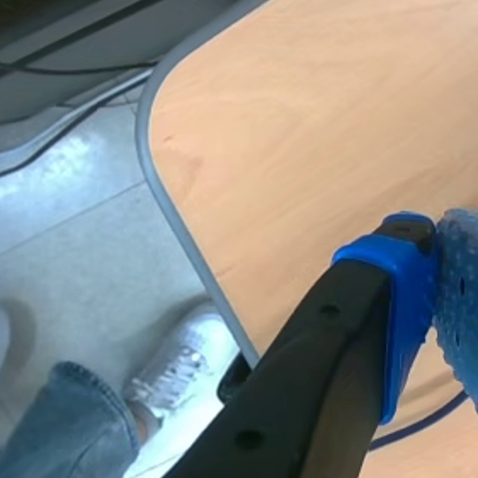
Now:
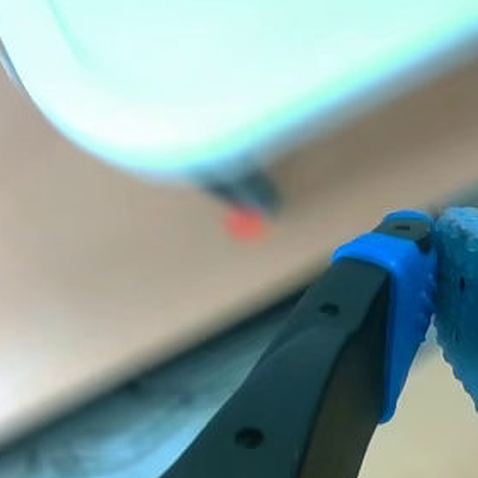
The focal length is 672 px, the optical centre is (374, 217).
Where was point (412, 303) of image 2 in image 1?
on the gripper
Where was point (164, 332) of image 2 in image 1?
out of view
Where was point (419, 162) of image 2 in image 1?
out of view
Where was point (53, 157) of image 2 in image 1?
out of view
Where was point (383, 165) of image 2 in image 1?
out of view
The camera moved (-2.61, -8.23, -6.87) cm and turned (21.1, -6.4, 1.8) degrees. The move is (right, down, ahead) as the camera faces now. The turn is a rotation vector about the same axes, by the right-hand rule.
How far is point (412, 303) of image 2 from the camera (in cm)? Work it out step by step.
In image 1: it moves with the camera, so can't triangulate
Depth by eye ≈ 11.6 cm
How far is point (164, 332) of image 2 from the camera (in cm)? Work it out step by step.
In image 1: out of view, so can't triangulate
Depth by eye ≈ 44.5 cm
